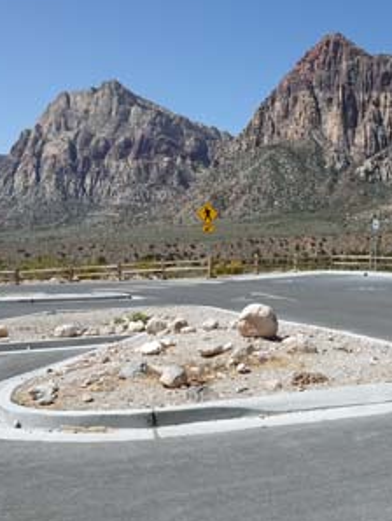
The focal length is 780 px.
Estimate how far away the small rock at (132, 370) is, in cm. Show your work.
Edge pixels: (118, 371), (147, 366)
Actual size ≈ 34.3 cm
Size in pixels = √((147 - 118)² + (371 - 366)²) = 29 px
Depth = focal length · actual size / size in pixels = 780 · 34.3 / 29 = 922.6 cm
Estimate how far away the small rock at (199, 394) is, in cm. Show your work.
Edge pixels: (186, 395), (214, 392)
Actual size ≈ 30.6 cm
Size in pixels = √((214 - 186)² + (395 - 392)²) = 28 px
Depth = focal length · actual size / size in pixels = 780 · 30.6 / 28 = 852.4 cm
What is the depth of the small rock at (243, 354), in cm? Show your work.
Edge pixels: (228, 359), (255, 348)
Actual size ≈ 37.2 cm
Size in pixels = √((255 - 228)² + (359 - 348)²) = 29 px
Depth = focal length · actual size / size in pixels = 780 · 37.2 / 29 = 1000.6 cm
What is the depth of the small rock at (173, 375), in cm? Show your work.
Edge pixels: (159, 378), (187, 378)
Actual size ≈ 31.7 cm
Size in pixels = 187 - 159 = 28 px
Depth = focal length · actual size / size in pixels = 780 · 31.7 / 28 = 883.1 cm
